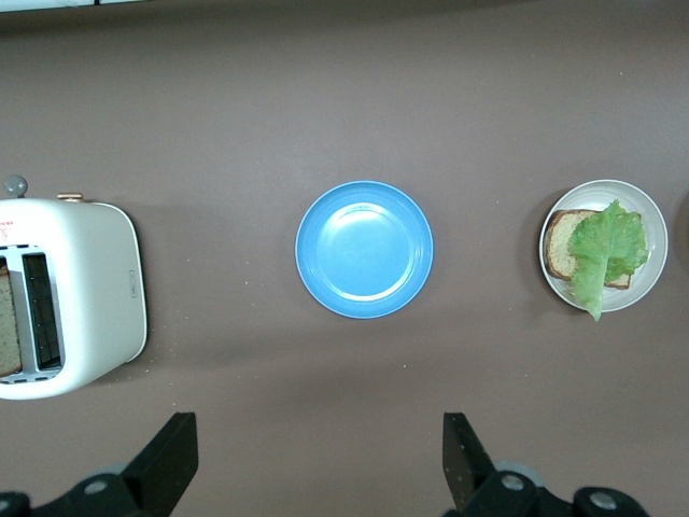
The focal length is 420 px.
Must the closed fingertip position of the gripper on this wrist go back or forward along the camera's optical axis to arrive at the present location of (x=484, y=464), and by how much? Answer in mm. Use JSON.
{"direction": "back", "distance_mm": 49}

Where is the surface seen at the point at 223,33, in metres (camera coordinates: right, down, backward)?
(-0.179, -0.328, -0.594)

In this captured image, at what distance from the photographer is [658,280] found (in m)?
0.652

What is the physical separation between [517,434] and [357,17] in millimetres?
679

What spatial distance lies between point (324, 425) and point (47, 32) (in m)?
0.694

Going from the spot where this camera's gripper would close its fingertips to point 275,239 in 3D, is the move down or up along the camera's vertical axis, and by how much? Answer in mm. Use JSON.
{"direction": "up", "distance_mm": 97}

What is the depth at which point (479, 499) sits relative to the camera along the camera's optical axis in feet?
0.323

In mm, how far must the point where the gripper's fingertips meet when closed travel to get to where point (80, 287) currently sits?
411

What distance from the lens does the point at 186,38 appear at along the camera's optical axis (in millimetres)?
592

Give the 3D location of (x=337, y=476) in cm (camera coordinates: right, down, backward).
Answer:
(-1.6, 33.4, -64.8)

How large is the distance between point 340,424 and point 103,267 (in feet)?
1.313

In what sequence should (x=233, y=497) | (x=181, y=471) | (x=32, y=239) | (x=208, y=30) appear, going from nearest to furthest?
(x=181, y=471)
(x=32, y=239)
(x=208, y=30)
(x=233, y=497)

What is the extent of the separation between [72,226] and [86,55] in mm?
291

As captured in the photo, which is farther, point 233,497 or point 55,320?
point 233,497

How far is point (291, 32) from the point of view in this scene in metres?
0.598

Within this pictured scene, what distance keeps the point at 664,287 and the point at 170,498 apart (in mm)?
765

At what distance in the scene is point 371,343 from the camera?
636 mm

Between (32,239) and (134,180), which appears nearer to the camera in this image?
(32,239)

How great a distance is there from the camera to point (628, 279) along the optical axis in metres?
0.630

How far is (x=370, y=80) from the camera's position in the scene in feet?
1.995

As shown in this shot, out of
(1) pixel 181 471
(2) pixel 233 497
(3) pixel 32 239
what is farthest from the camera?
(2) pixel 233 497

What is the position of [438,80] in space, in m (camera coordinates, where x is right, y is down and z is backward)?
(0.134, -0.269, -0.613)

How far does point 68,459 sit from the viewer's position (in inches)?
24.68

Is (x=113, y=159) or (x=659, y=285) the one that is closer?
(x=113, y=159)

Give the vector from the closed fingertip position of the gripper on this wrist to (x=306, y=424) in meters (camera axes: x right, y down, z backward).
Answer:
(-0.054, 0.187, -0.476)

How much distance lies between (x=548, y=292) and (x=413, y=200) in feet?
0.835

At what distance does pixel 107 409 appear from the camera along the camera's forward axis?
2.048 feet
